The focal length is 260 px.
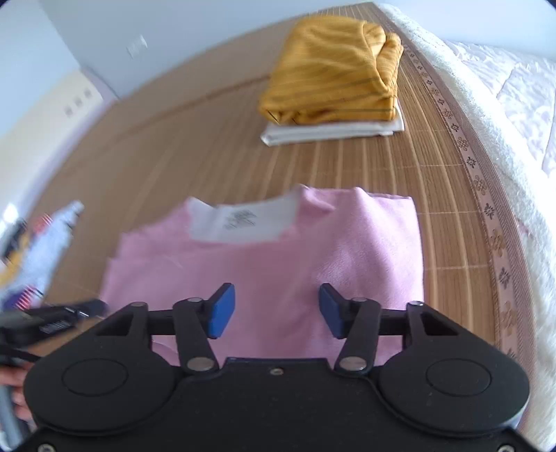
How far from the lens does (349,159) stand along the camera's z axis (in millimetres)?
267

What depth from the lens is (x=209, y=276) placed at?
0.775 ft

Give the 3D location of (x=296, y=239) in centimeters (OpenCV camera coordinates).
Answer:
(1.9, 1.3, 22.1)

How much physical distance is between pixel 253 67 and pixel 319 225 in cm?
55.6

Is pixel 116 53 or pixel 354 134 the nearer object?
pixel 354 134

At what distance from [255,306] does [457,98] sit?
1.198 ft

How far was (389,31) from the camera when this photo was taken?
481 mm

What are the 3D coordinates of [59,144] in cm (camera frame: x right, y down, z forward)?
(-132.3, -49.0, 111.9)

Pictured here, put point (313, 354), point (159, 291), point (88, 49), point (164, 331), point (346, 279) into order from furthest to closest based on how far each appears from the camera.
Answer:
point (88, 49)
point (159, 291)
point (346, 279)
point (313, 354)
point (164, 331)

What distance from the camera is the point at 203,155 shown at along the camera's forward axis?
39.0cm

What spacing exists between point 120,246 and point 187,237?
123 millimetres

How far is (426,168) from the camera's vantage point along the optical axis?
22.2cm

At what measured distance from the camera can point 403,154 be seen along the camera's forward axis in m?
0.243

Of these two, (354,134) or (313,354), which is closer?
(313,354)

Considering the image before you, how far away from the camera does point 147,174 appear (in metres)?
0.442

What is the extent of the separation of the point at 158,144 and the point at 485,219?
22.96 inches

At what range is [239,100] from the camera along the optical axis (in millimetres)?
472

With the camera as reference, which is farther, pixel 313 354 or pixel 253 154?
pixel 253 154

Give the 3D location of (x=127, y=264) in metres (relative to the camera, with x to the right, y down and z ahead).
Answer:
(-0.189, 0.052, 0.293)

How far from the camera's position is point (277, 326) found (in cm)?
18.4

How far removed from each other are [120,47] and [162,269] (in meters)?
1.575

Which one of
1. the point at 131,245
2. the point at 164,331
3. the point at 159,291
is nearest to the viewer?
the point at 164,331

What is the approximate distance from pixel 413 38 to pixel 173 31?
3.962 feet
